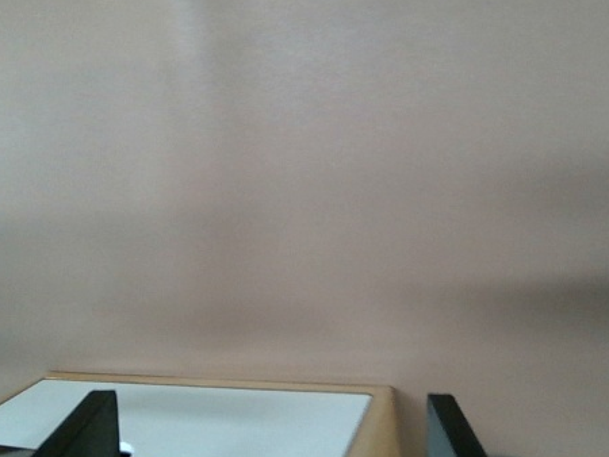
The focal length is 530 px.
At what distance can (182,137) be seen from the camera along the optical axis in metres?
0.398

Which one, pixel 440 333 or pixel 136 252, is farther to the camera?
pixel 136 252

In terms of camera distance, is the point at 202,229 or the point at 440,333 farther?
the point at 202,229

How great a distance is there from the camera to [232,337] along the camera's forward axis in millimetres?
426

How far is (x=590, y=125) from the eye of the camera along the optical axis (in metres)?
0.299

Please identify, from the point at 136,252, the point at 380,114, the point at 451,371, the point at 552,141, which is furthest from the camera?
the point at 136,252

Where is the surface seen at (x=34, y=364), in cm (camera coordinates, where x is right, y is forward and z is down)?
(-26.6, 51.9, 13.4)

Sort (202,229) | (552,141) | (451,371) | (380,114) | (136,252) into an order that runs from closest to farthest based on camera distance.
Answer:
(552,141) → (380,114) → (451,371) → (202,229) → (136,252)

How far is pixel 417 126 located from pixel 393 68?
4.0 cm

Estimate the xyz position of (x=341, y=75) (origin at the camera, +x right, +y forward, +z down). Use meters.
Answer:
(0.025, 0.343, -0.102)

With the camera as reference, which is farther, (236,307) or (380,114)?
(236,307)

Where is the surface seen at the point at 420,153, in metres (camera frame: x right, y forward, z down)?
(0.075, 0.337, -0.049)

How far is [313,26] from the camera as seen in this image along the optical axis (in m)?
0.342

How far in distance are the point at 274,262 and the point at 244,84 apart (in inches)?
5.21

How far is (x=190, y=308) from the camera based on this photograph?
43.5 cm

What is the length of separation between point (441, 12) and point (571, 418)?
27.5cm

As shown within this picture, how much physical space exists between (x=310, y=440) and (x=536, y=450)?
6.20 inches

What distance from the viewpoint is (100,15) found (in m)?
0.399

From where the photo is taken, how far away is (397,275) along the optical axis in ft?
1.189

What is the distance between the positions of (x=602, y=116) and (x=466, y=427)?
242 millimetres

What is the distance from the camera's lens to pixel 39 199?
1.526ft

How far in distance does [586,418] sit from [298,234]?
0.228 meters

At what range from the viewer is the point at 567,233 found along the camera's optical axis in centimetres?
31.7
